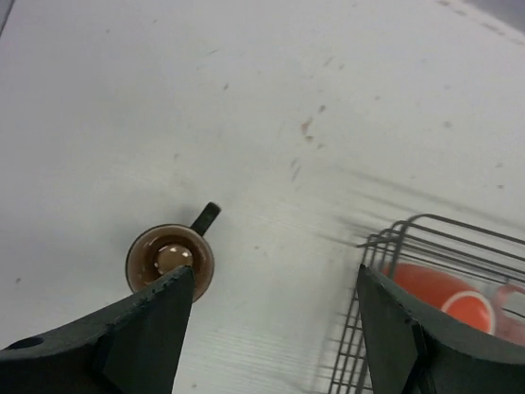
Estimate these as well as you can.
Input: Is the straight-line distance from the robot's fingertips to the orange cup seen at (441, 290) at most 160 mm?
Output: No.
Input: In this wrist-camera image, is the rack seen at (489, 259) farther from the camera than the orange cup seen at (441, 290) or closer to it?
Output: farther
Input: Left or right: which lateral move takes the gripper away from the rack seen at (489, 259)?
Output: left
